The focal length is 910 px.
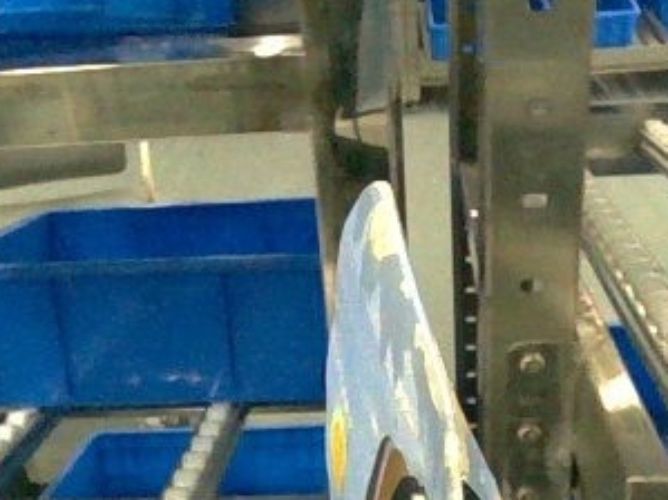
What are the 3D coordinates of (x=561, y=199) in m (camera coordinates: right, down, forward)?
(0.118, -0.026, 0.465)

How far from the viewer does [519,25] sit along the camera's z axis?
1.384ft

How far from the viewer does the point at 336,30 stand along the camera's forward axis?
15.77 inches

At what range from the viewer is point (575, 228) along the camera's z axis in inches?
18.61

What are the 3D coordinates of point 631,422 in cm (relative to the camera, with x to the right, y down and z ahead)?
(14.8, 8.6, 44.0)

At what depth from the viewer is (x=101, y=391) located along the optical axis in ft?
3.267

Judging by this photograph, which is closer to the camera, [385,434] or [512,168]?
[385,434]

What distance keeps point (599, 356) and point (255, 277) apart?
0.479 meters

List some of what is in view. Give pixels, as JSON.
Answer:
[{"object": "flower gift bag", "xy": [383, 333]}]

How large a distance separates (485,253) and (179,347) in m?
0.552

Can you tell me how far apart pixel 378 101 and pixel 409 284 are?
0.303 metres

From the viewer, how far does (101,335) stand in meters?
0.969

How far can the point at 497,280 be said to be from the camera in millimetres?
490

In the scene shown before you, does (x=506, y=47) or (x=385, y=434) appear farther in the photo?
(x=506, y=47)

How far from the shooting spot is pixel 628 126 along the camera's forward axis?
3.889 ft

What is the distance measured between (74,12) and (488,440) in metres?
0.332

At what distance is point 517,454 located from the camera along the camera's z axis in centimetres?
54.4
